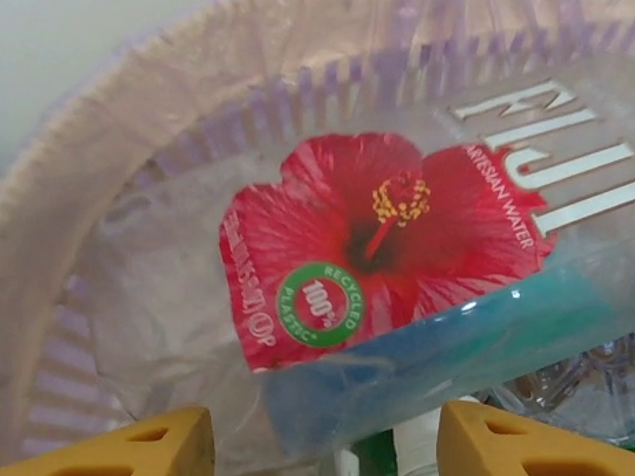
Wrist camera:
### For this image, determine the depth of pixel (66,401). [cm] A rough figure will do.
10 centimetres

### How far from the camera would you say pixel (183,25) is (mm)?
101 millimetres

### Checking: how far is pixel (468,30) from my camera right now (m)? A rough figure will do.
0.13 metres

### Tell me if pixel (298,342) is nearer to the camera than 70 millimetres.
nope

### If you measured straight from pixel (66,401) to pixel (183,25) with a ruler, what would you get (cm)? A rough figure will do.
8 centimetres

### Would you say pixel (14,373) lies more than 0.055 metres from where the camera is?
yep

